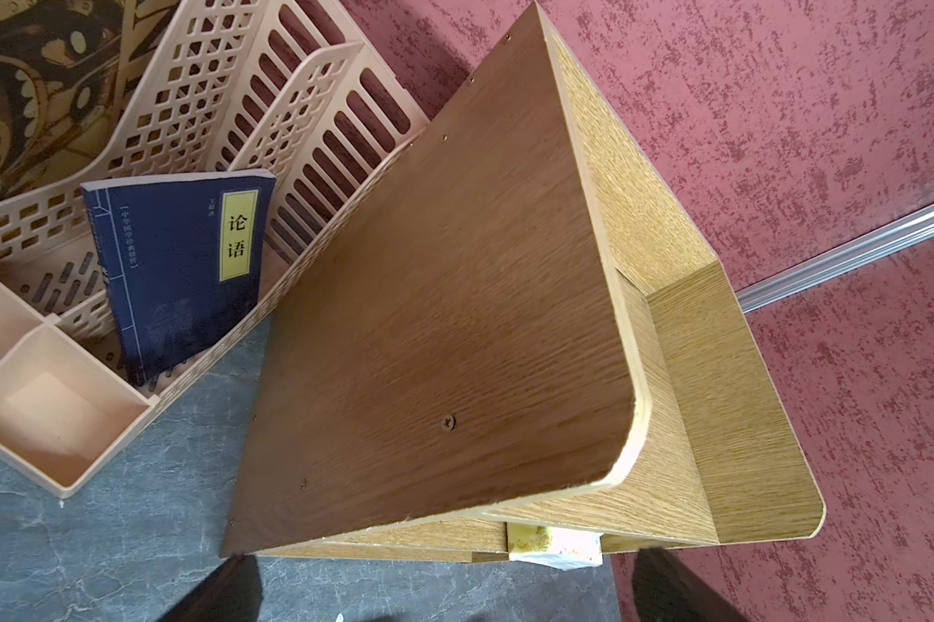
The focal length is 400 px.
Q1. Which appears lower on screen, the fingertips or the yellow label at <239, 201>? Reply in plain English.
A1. The fingertips are lower in the picture.

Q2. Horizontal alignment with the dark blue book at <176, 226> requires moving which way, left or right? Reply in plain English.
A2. The dark blue book? left.

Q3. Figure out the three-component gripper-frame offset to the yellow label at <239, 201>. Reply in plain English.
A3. 17.7 centimetres to the left, 3.9 centimetres up and 28.9 centimetres forward.

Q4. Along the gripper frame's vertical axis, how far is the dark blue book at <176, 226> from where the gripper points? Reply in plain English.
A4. For the arm to point straight at the dark blue book at <176, 226>, its up/down shift in the gripper's own frame is 2.8 centimetres up.

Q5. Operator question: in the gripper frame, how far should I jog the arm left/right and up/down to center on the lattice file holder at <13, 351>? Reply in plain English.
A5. In the tool frame, pointing the fingers straight at the lattice file holder at <13, 351> calls for a shift of 29.0 centimetres to the left and 3.3 centimetres down.

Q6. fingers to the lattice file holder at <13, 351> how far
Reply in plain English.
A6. The fingertips are 33.9 centimetres from the lattice file holder.

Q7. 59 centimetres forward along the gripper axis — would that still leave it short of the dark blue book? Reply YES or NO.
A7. NO

